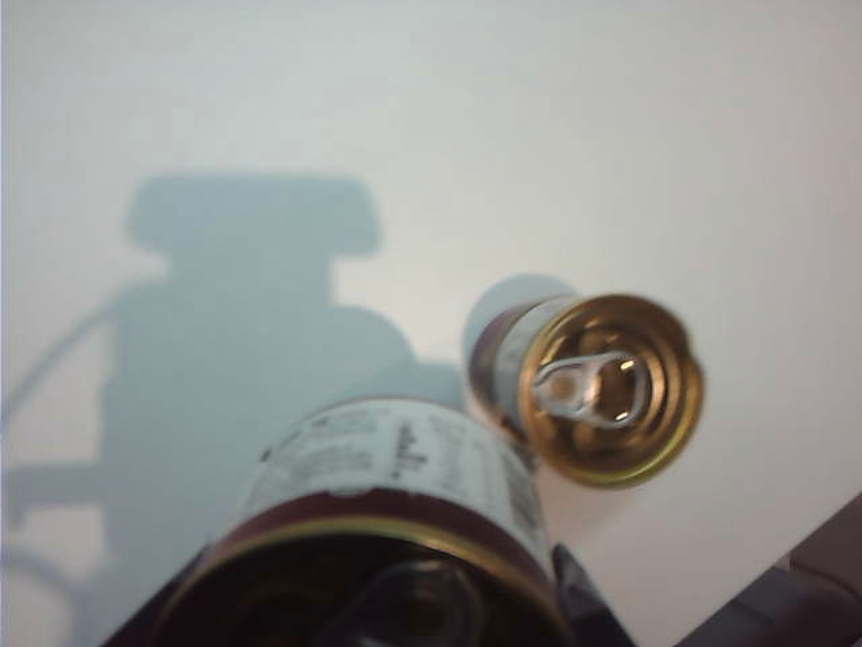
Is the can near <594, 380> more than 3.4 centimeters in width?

Yes

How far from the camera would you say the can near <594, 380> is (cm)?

17.0 centimeters

